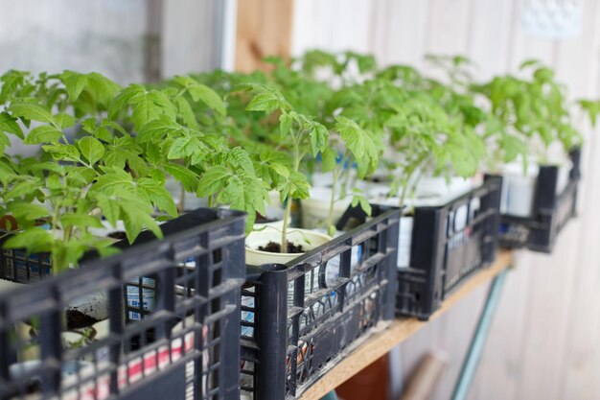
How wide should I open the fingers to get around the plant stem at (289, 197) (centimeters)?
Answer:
0.5 cm.
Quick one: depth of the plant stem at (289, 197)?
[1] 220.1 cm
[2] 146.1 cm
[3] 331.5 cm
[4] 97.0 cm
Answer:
2
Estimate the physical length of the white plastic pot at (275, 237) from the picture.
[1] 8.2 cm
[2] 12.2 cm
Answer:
2
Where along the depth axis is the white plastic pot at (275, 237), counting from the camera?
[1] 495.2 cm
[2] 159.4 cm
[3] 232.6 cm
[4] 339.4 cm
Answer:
2
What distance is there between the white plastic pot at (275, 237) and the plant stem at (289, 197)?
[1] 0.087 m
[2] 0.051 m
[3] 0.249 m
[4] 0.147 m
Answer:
4
